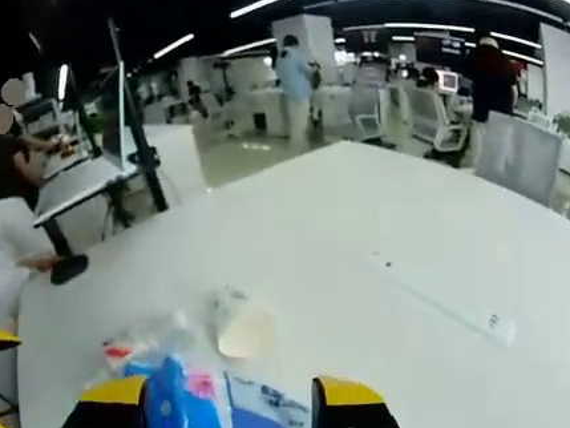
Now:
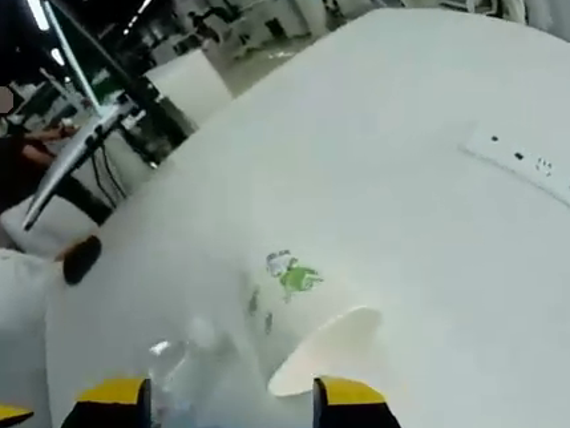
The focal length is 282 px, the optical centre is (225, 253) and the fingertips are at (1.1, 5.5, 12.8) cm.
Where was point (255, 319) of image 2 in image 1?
[216, 311]
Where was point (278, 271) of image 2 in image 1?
[230, 293]
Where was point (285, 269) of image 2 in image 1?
[232, 293]
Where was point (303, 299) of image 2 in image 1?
[241, 305]
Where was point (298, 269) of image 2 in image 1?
[237, 294]
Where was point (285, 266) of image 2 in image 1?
[234, 292]
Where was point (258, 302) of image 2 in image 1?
[219, 304]
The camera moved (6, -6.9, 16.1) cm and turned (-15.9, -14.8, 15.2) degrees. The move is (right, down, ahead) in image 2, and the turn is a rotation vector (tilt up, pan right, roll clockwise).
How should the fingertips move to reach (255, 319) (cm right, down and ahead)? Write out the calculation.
Match in image 1: (216, 311)
Lens distortion: small
With the camera's turn undone = (216, 311) rotated by (15.9, 14.8, -15.2) degrees = (294, 223)
Disparity in y = 223 − 319 = -96 px
Pixels from centre = 223 − 253 = -30 px
Depth = (focal length × move down − pixels from centre × move ahead) / disparity = (282 × (-6.9) − (-30) × 16.1) / (-96) = (-1945.8 − (-483)) / (-96) = -1462.8 / (-96) = 15.2 cm
Right of the camera = (x − centre x) × depth / focal length = (255 − 225) × 15.2 / 282 = 1.6 cm
Down from the camera = (y − centre y) × depth / focal length = (319 − 253) × 15.2 / 282 = 3.6 cm
Offset = (right, down, depth) − fingertips = (1.6, 3.6, 15.2) − (1.1, 5.5, 12.8) = (0.5, -1.9, 2.4) cm
Between the fingers? no
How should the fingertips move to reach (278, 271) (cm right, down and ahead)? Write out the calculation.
Match in image 1: (230, 293)
Lens distortion: small
With the camera's turn undone = (230, 293) rotated by (15.9, 14.8, -15.2) degrees = (305, 202)
Disparity in y = 202 − 271 = -69 px
Pixels from centre = 202 − 253 = -51 px
Depth = (focal length × move down − pixels from centre × move ahead) / disparity = (282 × (-6.9) − (-51) × 16.1) / (-69) = (-1945.8 − (-821.1)) / (-69) = -1124.7 / (-69) = 16.3 cm
Right of the camera = (x − centre x) × depth / focal length = (278 − 225) × 16.3 / 282 = 3.1 cm
Down from the camera = (y − centre y) × depth / focal length = (271 − 253) × 16.3 / 282 = 1.0 cm
Offset = (right, down, depth) − fingertips = (3.1, 1.0, 16.3) − (1.1, 5.5, 12.8) = (2.0, -4.5, 3.5) cm
Between the fingers? no
